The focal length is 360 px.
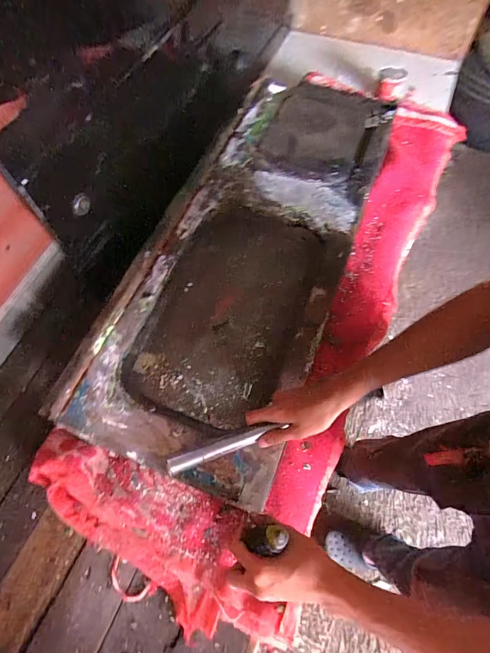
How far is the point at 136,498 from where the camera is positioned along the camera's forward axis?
0.588 meters

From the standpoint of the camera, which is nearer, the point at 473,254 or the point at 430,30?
the point at 430,30

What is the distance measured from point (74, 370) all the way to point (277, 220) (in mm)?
482

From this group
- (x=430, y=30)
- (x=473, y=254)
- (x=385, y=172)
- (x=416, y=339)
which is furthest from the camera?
(x=473, y=254)

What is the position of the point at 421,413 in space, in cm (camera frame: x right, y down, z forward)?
(64.0, 31.4, 131.8)

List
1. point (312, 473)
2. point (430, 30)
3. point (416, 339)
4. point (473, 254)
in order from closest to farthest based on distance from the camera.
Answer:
point (416, 339) < point (312, 473) < point (430, 30) < point (473, 254)

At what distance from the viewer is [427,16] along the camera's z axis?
1043 millimetres

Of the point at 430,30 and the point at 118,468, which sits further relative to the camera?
the point at 430,30

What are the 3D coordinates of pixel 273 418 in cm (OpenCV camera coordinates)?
(4.0, 13.0, 51.1)

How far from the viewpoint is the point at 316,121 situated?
2.913ft

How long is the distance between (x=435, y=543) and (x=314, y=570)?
3.127 ft

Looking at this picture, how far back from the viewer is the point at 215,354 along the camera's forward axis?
2.166 ft

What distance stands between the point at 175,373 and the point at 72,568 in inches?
13.38

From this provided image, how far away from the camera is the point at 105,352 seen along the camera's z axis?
63.1 cm

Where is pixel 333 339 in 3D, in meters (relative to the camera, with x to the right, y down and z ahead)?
(0.175, 0.025, 0.719)

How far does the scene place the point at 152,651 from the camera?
523 millimetres

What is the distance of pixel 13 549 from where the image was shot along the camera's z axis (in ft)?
1.922

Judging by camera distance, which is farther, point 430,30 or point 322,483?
point 430,30

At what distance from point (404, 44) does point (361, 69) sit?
166 mm

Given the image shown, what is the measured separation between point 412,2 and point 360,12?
0.224 m

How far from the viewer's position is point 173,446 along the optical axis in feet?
1.870

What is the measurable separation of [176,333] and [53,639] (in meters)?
0.490

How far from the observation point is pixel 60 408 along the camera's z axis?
0.587 meters
